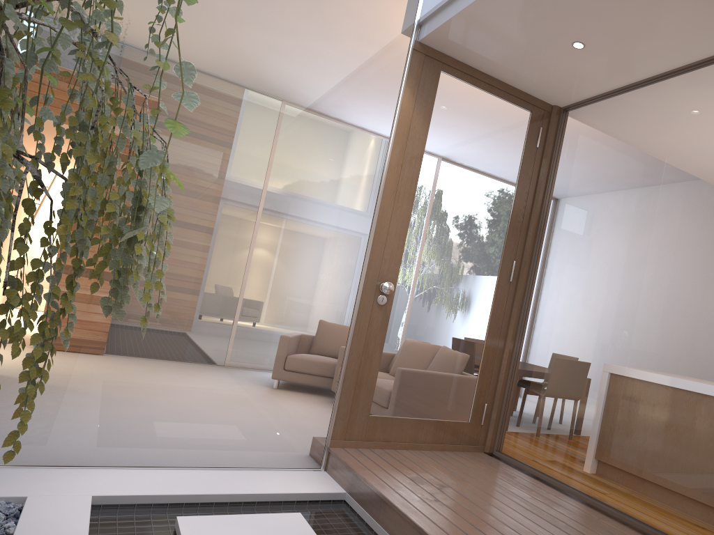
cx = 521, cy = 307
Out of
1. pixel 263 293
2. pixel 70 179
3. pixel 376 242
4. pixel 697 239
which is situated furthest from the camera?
pixel 376 242

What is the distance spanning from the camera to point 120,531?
7.52 feet

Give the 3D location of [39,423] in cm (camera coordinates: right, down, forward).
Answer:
(-217, 53, 265)

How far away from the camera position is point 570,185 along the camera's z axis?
391cm

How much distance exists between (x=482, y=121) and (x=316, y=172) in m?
1.14

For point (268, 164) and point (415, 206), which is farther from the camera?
point (415, 206)

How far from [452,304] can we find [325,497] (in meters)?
1.38

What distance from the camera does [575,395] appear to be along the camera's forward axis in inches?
137

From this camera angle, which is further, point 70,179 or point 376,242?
point 376,242

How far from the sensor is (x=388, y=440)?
3.62m

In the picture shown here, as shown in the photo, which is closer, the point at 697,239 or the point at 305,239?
the point at 697,239

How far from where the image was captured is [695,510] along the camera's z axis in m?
2.68

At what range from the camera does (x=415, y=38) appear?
3524 millimetres

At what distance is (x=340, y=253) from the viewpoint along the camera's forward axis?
3.37m

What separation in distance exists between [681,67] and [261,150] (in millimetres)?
2314

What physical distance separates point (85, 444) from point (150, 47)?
1.90 meters

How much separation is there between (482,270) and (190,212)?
1.73 m

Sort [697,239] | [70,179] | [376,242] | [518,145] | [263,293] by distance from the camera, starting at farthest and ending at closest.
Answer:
[518,145], [376,242], [263,293], [697,239], [70,179]

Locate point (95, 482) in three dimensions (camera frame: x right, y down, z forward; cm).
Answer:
(-188, 78, 261)

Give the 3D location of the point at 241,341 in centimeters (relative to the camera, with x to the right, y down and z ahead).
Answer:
(-148, 18, 311)

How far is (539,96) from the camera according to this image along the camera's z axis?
4020 mm

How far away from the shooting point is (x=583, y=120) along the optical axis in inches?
154

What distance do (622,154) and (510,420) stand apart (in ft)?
6.07
